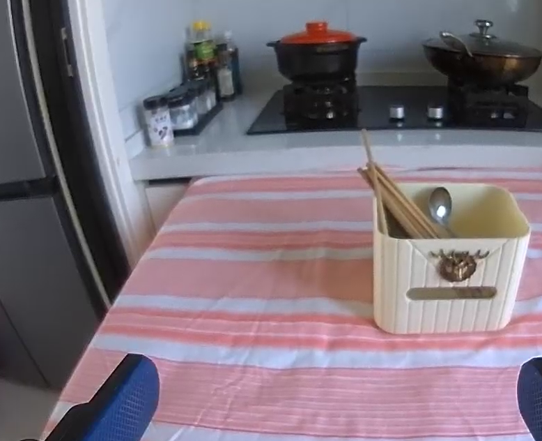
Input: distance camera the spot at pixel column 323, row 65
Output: 979 mm
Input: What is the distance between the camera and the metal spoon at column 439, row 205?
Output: 480 mm
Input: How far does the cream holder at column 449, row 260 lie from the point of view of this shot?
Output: 387 mm
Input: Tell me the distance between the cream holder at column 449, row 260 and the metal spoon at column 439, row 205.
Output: 113 mm
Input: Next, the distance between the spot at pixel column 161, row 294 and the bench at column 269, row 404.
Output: 239 mm
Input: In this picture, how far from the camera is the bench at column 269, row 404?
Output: 391 mm
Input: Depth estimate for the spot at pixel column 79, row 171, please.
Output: 853 mm
